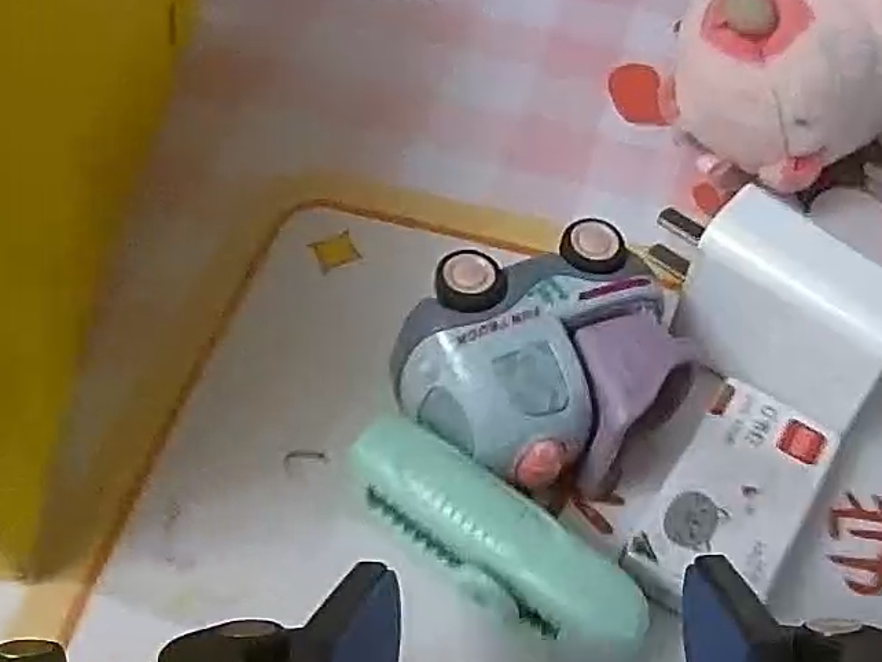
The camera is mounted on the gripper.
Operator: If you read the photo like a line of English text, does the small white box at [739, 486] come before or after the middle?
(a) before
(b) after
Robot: b
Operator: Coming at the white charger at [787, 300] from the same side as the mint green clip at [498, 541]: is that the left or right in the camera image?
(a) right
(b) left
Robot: b
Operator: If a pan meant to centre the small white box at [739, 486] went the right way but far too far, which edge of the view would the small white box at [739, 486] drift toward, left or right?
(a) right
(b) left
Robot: b
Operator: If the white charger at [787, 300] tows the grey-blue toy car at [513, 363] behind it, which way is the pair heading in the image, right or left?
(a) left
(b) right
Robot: b
